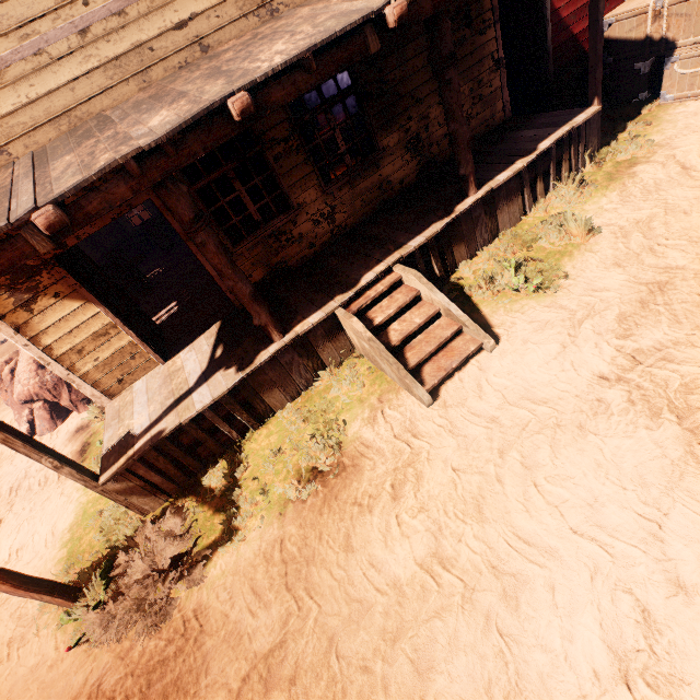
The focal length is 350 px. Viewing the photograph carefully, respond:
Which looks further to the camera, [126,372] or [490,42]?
[490,42]

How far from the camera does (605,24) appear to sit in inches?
290

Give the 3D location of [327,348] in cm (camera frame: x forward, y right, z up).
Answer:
(554, -36, 3)

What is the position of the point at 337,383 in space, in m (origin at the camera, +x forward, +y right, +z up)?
(5.40, -0.19, -0.51)

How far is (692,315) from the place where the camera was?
3.90m

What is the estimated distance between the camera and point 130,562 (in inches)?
168

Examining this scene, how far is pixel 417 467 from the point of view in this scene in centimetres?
395

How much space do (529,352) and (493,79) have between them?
248 inches

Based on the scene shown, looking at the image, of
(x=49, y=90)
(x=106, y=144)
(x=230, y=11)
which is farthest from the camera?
(x=230, y=11)

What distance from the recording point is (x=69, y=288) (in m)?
5.14

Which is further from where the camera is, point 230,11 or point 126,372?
point 126,372

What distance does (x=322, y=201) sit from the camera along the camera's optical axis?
6473 mm

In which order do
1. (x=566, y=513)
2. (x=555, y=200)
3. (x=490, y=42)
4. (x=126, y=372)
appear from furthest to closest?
(x=490, y=42), (x=555, y=200), (x=126, y=372), (x=566, y=513)

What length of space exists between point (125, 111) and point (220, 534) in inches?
211

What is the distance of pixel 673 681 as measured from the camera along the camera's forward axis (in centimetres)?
224

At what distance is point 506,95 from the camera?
7.49m

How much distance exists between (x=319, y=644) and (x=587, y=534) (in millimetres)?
2541

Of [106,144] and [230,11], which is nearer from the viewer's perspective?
[106,144]

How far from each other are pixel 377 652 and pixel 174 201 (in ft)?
15.7

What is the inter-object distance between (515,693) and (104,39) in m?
7.77

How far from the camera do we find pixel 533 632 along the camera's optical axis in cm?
265

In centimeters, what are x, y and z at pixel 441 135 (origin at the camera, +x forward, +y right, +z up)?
(712, 186, 438)

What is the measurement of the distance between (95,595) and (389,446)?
4066mm
